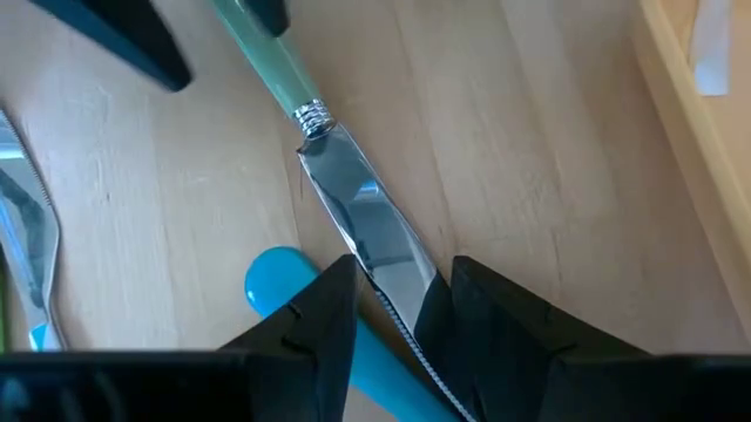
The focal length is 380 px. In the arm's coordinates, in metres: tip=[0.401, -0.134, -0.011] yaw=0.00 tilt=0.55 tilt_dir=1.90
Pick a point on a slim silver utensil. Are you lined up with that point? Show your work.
Slim silver utensil: at (29, 229)
Going straight down, the gripper lands at: (411, 274)
Error right in the picture ≈ -0.141 m
Error up in the picture ≈ 0.015 m
Picture right, in the arm's axes = (cos(yaw), sin(yaw)) = (cos(0.00), sin(0.00)) = (1.000, 0.000)
Picture up, in the arm's axes = (-sin(yaw), cos(yaw)) = (0.000, 1.000)
Move = error right × picture right + error up × picture up = -0.141 × (1.000, 0.000) + 0.015 × (0.000, 1.000) = (-0.141, 0.015) m
Goal = tip + move = (0.401, -0.134) + (-0.141, 0.015) = (0.260, -0.119) m
Distance to move = √((-0.141)² + 0.015²) = 0.142 m
Lined up (within 0.02 m)? 0.142 ≥ 0.02, so no
